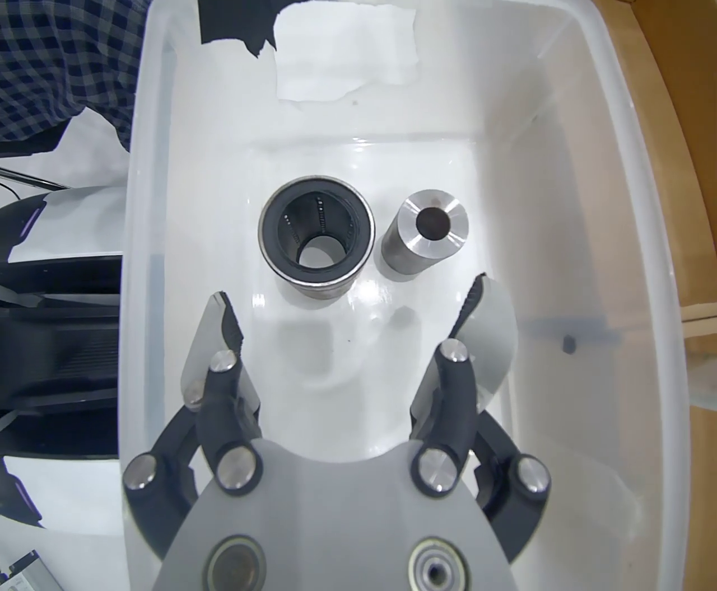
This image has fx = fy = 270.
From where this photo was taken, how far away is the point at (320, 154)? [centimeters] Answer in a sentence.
The estimated depth of the point at (320, 154) from the camera is 19.4 cm.
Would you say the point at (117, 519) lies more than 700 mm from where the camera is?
no
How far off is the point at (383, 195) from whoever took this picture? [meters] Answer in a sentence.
From where the picture was taken, the point at (383, 195) is about 0.191 m away.
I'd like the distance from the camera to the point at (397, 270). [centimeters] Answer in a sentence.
Relative to the camera, the point at (397, 270) sits at a depth of 18.0 cm.
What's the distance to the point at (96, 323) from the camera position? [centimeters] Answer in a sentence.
The point at (96, 323) is at a depth of 46.3 cm.
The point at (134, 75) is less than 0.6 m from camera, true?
yes
